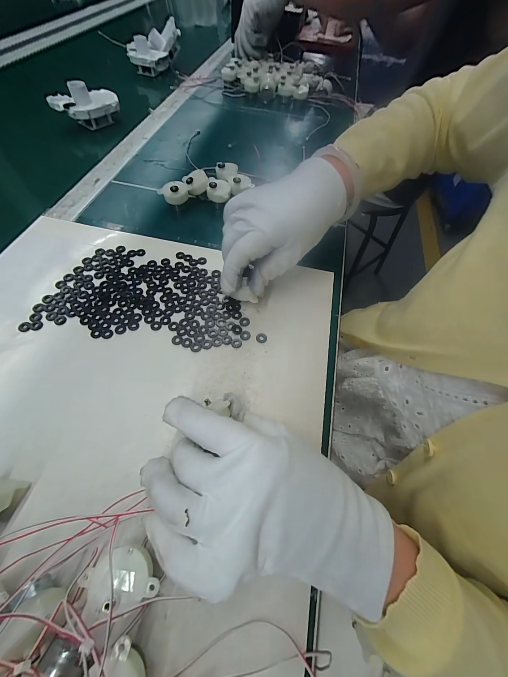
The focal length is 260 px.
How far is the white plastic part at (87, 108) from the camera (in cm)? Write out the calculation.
Endpoints: (57, 93), (112, 124)
True span ≈ 10.8 cm
Span in pixels = √((112 - 57)² + (124 - 93)²) = 63 px
Distance from the camera = focal length × true span / span in pixels = 260 × 10.8 / 63 = 44.6 cm
